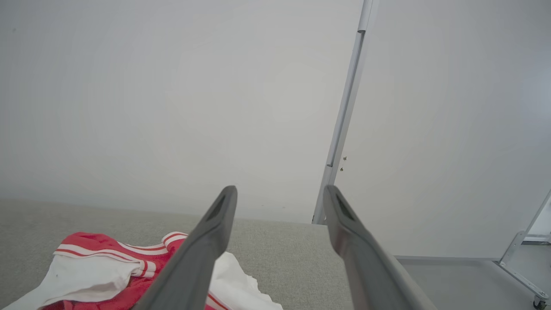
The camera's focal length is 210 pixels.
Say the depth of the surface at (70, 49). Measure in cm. about 45.4 cm
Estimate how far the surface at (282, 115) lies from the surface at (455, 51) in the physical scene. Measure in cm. about 53.3 cm
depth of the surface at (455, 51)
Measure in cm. about 59.0 cm
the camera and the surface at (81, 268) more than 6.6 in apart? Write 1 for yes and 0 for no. 1
